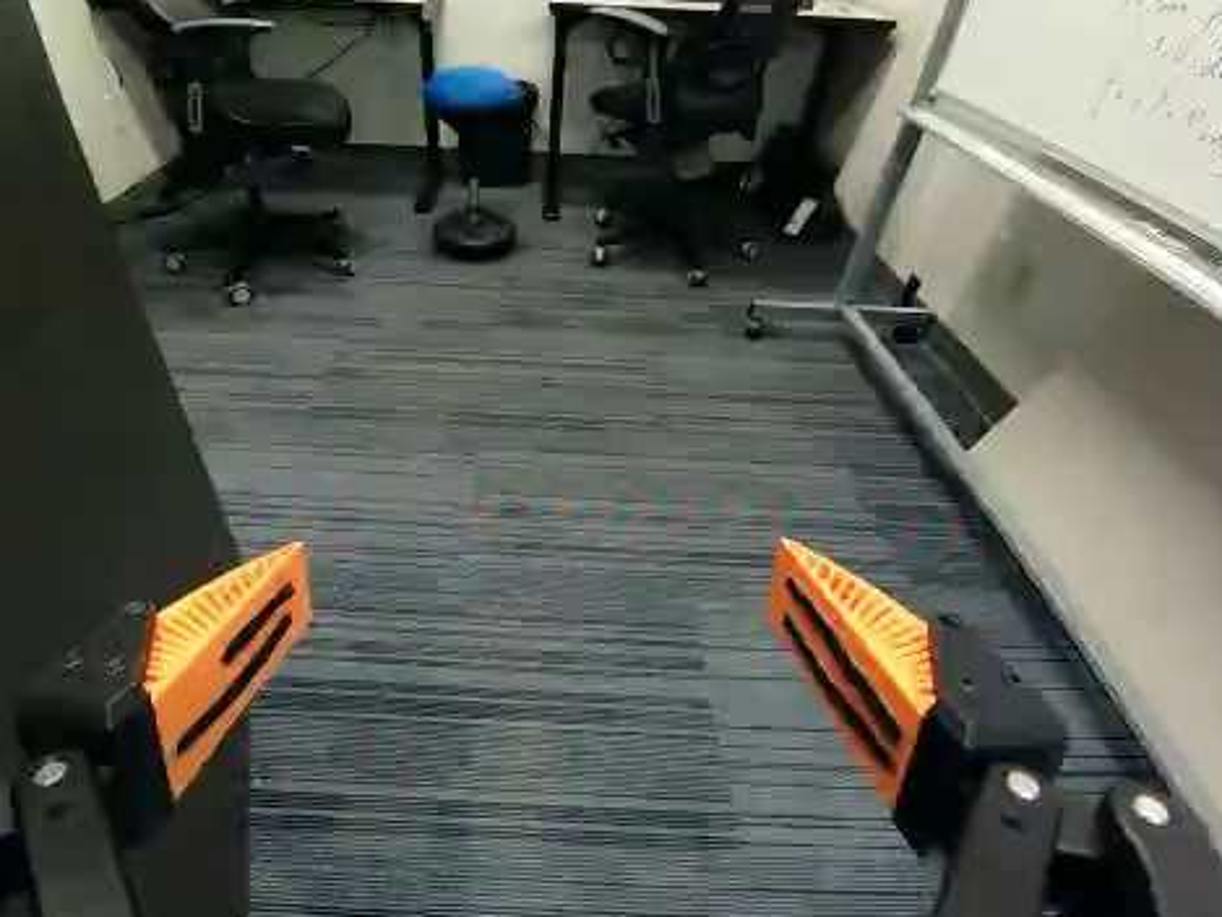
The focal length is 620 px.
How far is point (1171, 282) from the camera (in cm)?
86.1
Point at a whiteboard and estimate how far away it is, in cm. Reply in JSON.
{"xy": [1145, 32], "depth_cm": 95.8}
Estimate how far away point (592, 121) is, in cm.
299.3
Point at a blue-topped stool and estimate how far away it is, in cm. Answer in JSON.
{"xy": [485, 105], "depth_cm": 197.5}
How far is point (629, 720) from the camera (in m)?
1.033
